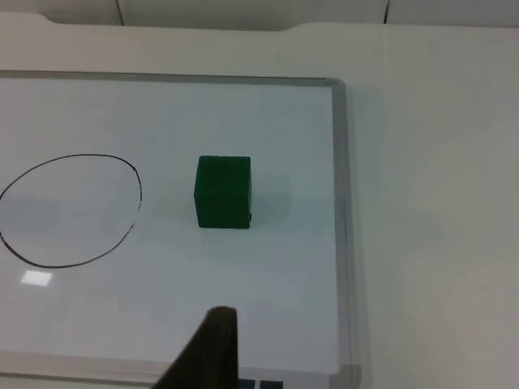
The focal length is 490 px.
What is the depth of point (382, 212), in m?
0.479
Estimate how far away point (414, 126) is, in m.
0.558
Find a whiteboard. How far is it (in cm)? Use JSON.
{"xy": [134, 304], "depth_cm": 42.1}
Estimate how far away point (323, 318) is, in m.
0.406
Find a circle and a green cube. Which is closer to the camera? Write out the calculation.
Circle: at (69, 211), depth ~ 49.0 cm
Green cube: at (222, 185), depth ~ 43.3 cm
Comparison: 43.3 < 49.0
Closer: green cube
